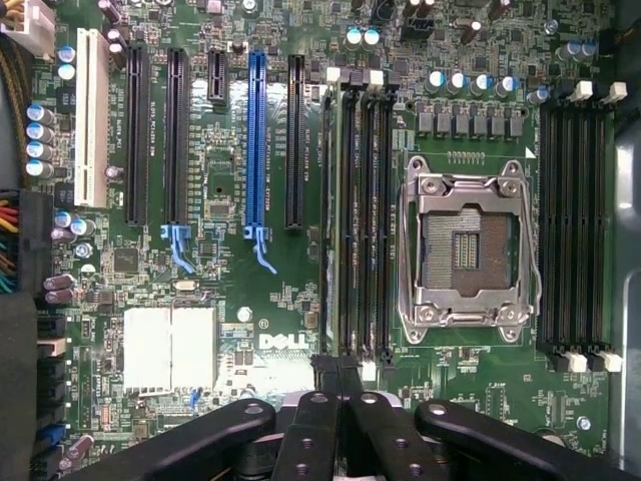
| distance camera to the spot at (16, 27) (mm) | 177 |
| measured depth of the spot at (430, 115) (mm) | 214 |
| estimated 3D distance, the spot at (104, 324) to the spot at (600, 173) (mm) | 287 |
